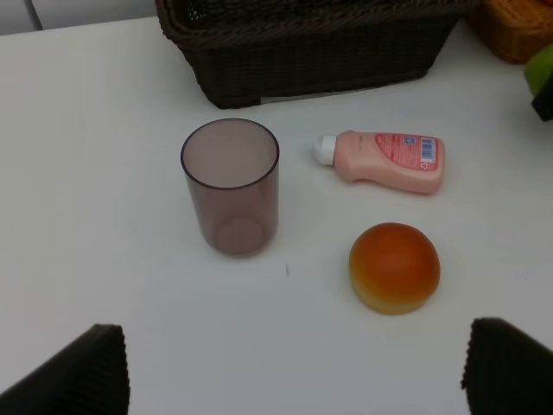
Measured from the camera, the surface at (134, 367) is 14.8in away.
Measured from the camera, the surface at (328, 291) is 16.2in away.
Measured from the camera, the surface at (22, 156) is 19.4in away.
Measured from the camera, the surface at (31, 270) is 16.6in away.
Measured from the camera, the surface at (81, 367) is 3.6in away.
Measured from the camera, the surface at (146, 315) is 15.7in away.
